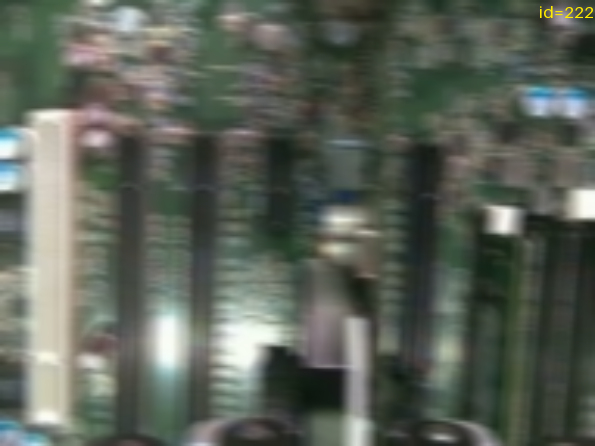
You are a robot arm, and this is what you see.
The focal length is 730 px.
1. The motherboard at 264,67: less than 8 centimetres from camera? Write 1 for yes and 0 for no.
0
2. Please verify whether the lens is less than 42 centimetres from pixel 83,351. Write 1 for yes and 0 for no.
1
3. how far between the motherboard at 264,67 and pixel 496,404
11.4 centimetres.
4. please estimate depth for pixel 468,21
19.9 centimetres.
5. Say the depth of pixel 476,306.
21.0 centimetres.
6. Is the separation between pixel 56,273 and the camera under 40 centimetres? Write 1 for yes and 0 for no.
1
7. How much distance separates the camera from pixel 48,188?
19.4 centimetres.
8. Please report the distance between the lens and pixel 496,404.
20.8 centimetres.
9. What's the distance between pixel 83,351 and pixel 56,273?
2.7 centimetres.
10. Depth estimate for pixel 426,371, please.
21.3 centimetres.
